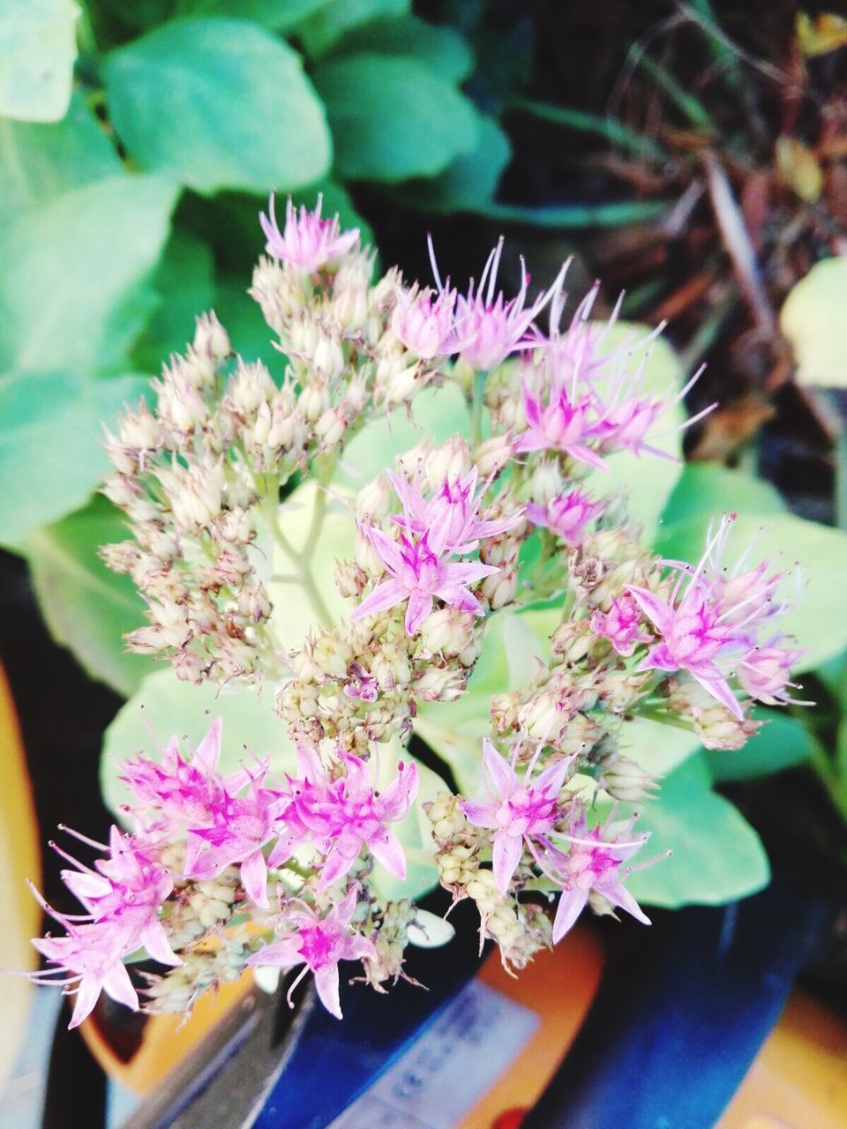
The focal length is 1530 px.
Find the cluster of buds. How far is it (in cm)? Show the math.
Position in the image: (398, 628)
Endpoints: (273, 967), (522, 266)
Size in pixels = √((522 - 273)² + (967 - 266)²) = 744 px
True size ≈ 6.4 cm
Distance = focal length × true size / size in pixels = 1530 × 6.4 / 744 = 13.2 cm
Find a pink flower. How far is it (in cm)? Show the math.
Position in the image: (713, 622)
Endpoints: (722, 704), (724, 516)
Size in pixels = √((724 - 722)² + (704 - 516)²) = 188 px
True size ≈ 1.6 cm
Distance = focal length × true size / size in pixels = 1530 × 1.6 / 188 = 13.0 cm
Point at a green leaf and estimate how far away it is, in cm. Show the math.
Position in the image: (218, 106)
Endpoints: (103, 65), (329, 147)
Size in pixels = √((329 - 103)² + (147 - 65)²) = 240 px
True size ≈ 2.8 cm
Distance = focal length × true size / size in pixels = 1530 × 2.8 / 240 = 17.9 cm
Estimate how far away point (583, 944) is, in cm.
16.4
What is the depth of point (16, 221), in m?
0.172
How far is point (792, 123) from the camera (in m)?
0.222
